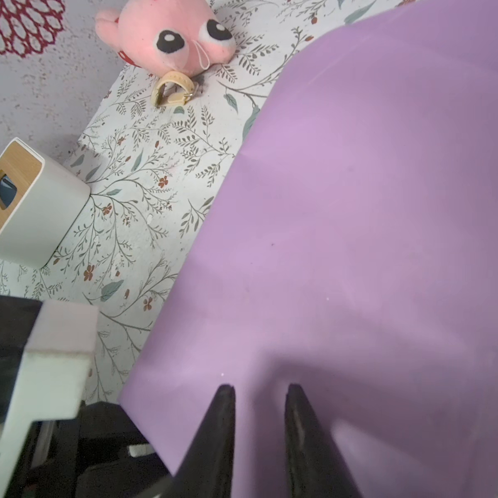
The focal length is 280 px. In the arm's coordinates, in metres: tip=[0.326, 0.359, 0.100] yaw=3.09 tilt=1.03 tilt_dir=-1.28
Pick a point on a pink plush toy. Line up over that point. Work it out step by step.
Pink plush toy: pixel (164, 35)
Spot straight below the gripper: (266, 400)
Offset right in the picture ≈ -0.111 m
Offset up in the picture ≈ 0.309 m
Picture right, in the arm's axes = (cos(yaw), sin(yaw)) = (cos(3.09), sin(3.09)) = (-0.999, 0.052)
Picture up, in the arm's axes = (-sin(yaw), cos(yaw)) = (-0.052, -0.999)
Move = offset right * picture right + offset up * picture up = -0.111 * (-0.999, 0.052) + 0.309 * (-0.052, -0.999) = (0.095, -0.314) m
New position = tip + move = (0.326, 0.359) + (0.095, -0.314) = (0.421, 0.045) m
Length of the move = sqrt(0.095^2 + (-0.314)^2) = 0.328 m
Lined up before moving (within 0.02 m)? 0.328 >= 0.02, so no
